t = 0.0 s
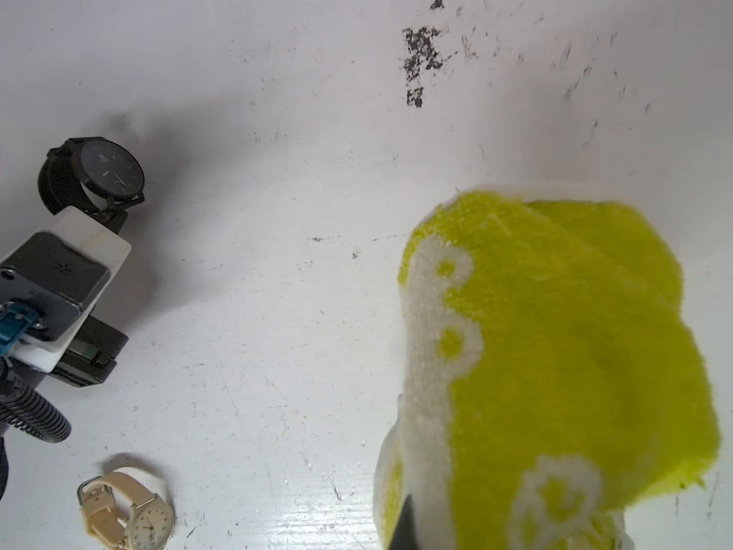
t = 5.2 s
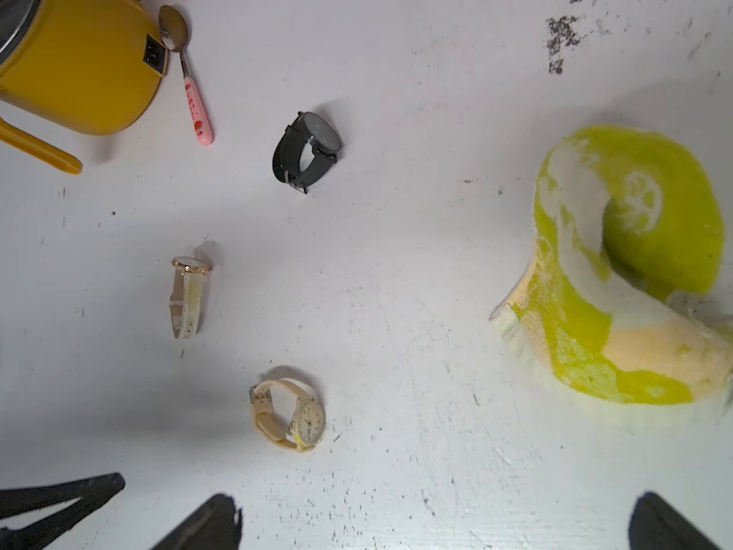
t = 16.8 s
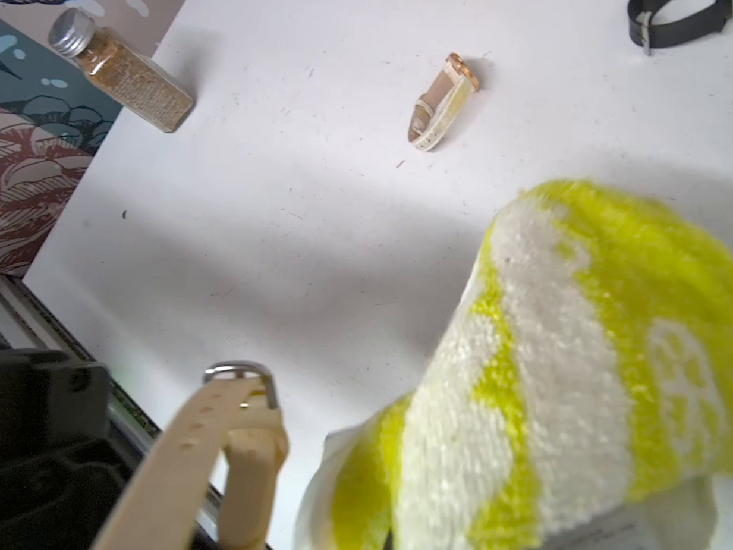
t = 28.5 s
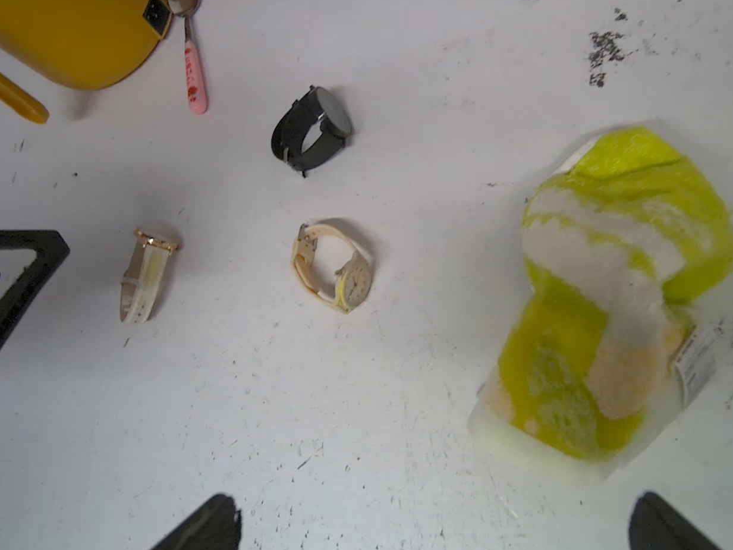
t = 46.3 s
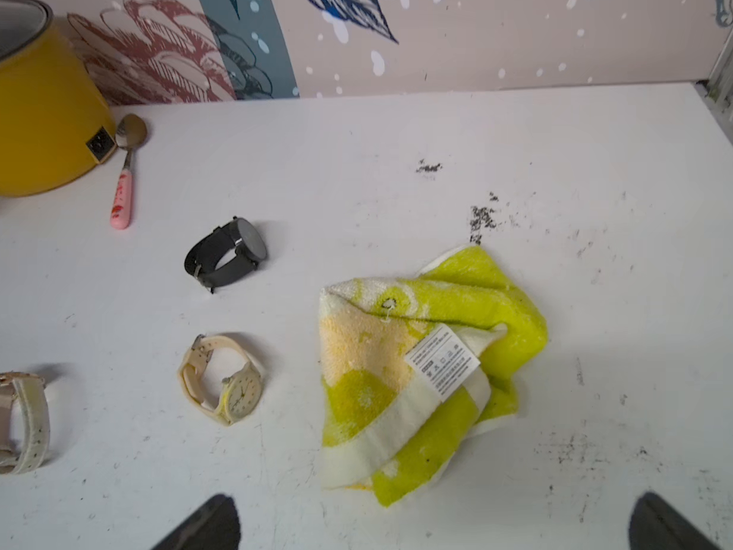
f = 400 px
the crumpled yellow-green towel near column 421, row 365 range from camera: 22.2 cm
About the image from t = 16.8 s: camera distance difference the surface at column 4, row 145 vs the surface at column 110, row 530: 50.5 cm
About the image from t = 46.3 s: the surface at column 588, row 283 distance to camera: 31.7 cm
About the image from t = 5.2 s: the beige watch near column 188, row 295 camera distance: 40.6 cm
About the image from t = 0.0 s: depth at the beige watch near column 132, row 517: 30.2 cm
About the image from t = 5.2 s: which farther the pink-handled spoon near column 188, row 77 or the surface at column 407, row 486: the pink-handled spoon near column 188, row 77
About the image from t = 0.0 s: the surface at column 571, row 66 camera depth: 22.5 cm
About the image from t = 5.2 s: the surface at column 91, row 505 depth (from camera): 29.1 cm
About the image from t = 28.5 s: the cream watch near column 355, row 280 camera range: 28.5 cm
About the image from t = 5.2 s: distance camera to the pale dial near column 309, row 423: 33.3 cm
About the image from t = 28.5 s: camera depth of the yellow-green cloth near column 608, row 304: 13.0 cm
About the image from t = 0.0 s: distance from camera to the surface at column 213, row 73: 31.1 cm
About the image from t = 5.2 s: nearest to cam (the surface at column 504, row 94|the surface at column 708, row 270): the surface at column 708, row 270
